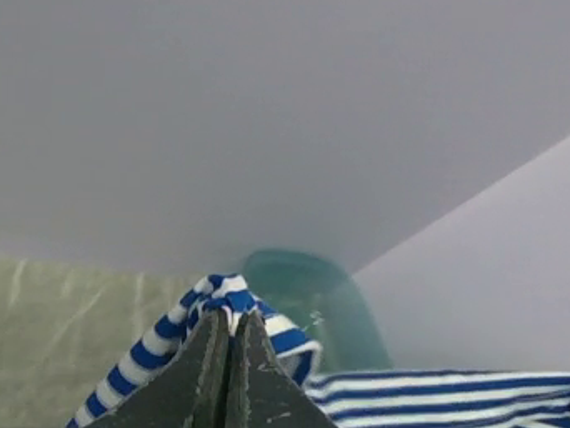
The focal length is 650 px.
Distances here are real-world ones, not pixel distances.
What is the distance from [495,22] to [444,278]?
0.418 m

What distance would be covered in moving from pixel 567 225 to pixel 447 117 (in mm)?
238

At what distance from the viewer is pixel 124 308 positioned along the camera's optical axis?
0.744m

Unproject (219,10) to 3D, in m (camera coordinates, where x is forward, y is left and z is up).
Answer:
(0.482, 0.048, 0.148)

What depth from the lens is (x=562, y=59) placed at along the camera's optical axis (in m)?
0.673

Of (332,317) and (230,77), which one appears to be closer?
(230,77)

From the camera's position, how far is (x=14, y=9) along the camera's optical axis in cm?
42.7

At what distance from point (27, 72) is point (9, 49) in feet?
0.086

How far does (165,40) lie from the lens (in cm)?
49.0

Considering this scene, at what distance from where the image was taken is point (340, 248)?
0.915 meters

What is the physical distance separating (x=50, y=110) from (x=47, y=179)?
0.091 meters

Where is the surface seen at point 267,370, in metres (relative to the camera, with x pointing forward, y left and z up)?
(0.104, 0.003, -0.025)

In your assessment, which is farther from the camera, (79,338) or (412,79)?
(79,338)

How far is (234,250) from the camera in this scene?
82.2cm

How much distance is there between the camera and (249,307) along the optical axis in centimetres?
14.7

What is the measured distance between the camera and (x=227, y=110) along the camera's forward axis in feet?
1.912

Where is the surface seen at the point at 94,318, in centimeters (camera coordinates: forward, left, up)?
(70.5, 21.0, -11.5)

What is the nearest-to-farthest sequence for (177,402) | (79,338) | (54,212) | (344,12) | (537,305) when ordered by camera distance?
(177,402) → (344,12) → (54,212) → (79,338) → (537,305)

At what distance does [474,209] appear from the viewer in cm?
90.2

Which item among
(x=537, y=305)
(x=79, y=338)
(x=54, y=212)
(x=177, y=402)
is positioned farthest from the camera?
(x=537, y=305)

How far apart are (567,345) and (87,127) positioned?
60.6 centimetres

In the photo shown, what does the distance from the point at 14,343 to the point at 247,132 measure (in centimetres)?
30.7

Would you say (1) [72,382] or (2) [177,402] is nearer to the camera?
(2) [177,402]
